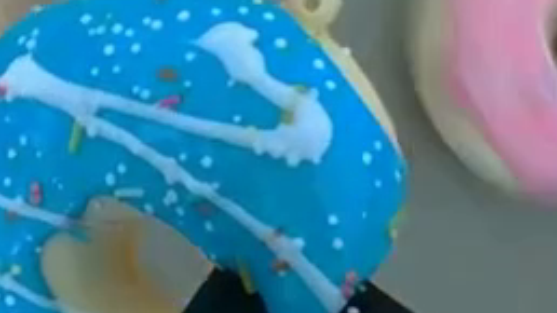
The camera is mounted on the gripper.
depth of the spot at pixel column 504, row 22 - 18.7 cm.
depth of the larger blue donut located at column 162, row 184 - 9.1 cm.
depth of the spot at pixel column 262, row 290 - 8.5 cm.
depth of the spot at pixel column 329, row 152 - 8.6 cm.
depth of the spot at pixel column 65, row 44 - 9.2 cm.
